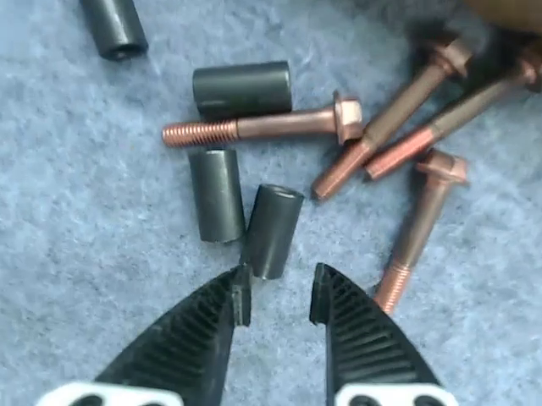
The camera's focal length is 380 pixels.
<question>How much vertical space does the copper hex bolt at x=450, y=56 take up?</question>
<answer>It stands 0.015 metres high.</answer>
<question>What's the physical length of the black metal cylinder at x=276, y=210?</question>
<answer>About 0.035 metres, I think.</answer>
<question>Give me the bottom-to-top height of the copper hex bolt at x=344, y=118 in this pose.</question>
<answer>Its top is 0.017 metres up.</answer>
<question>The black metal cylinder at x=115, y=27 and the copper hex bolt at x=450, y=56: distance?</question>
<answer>Roughly 0.114 metres.</answer>
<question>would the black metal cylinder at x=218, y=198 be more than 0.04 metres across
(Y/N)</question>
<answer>N.</answer>
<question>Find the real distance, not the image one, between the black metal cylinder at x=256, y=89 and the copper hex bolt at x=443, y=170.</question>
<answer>Around 0.071 metres, point to point.</answer>
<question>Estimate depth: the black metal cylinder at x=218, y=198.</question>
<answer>The depth is 0.140 metres.</answer>
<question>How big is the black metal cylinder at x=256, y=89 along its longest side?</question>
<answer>Roughly 0.033 metres.</answer>
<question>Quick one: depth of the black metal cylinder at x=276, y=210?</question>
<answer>About 0.138 metres from the camera.</answer>
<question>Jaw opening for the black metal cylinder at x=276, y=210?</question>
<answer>0.017 metres wide.</answer>
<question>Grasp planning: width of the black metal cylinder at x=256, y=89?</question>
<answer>Roughly 0.017 metres.</answer>
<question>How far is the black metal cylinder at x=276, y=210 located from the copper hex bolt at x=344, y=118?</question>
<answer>0.040 metres or so.</answer>
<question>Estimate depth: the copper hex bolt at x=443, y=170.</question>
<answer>0.134 metres or so.</answer>
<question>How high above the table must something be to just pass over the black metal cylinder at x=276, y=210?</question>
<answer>It reaches 0.016 metres.</answer>
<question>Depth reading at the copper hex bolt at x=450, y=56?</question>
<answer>It's roughly 0.128 metres from the lens.</answer>
